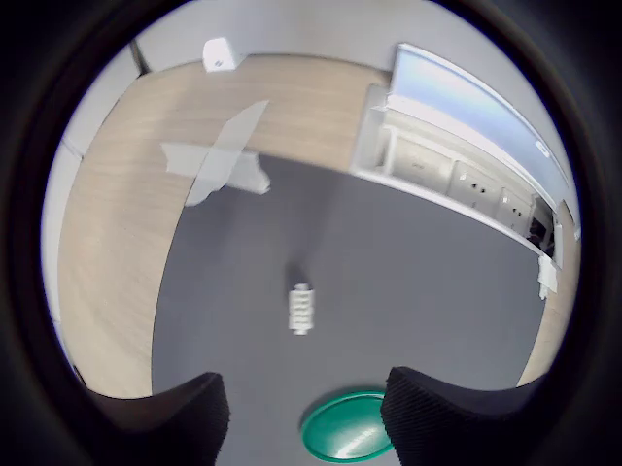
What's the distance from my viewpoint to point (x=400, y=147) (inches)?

10.7 inches

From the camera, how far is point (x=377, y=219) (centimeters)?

18.6 centimeters

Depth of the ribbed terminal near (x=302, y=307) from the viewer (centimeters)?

15.7 centimeters

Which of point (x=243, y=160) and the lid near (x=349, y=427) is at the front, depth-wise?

the lid near (x=349, y=427)

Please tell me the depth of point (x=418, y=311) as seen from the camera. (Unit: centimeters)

17.2 centimeters

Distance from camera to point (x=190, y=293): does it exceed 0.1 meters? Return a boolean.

true

